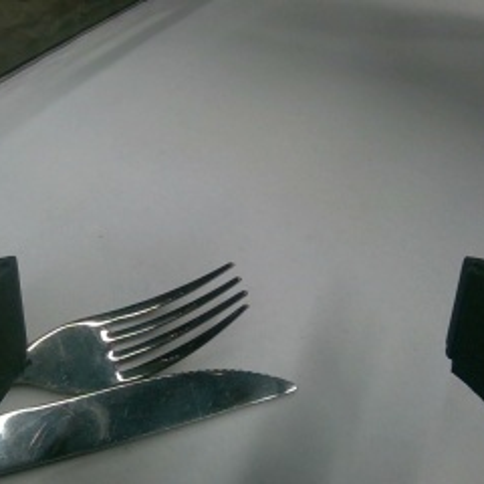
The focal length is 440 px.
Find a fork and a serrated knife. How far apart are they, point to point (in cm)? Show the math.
Fork: at (87, 357), depth ≈ 12.9 cm
Serrated knife: at (37, 436), depth ≈ 11.4 cm
Gap in the image plane ≈ 1.9 cm
Depth gap = 12.9 − 11.4 = 1.5 cm
Distance = √(gap in the image plane² + depth gap²) = √(1.9² + 1.5²) = 2.4 cm
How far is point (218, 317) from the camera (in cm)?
14.3
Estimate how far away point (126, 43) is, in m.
0.245
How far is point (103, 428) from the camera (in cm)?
11.6
